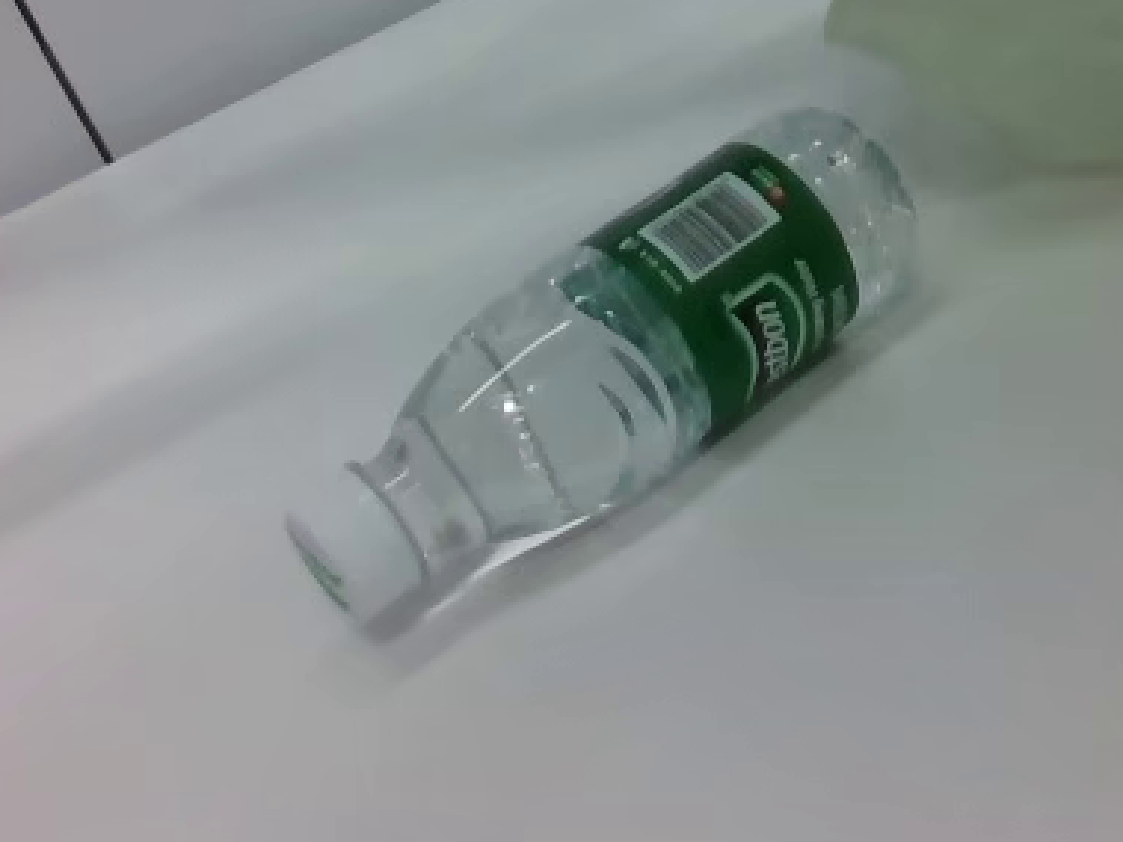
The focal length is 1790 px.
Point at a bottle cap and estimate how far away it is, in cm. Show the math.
Location: (354, 547)
Opposite edges: (317, 496), (400, 607)
Apparent size = √((400 - 317)² + (607 - 496)²) = 139 px
True size ≈ 3.3 cm
Depth = focal length · true size / apparent size = 1790 · 3.3 / 139 = 42.5 cm
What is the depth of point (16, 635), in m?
0.502
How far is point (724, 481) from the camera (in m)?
0.453
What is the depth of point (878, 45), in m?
0.553
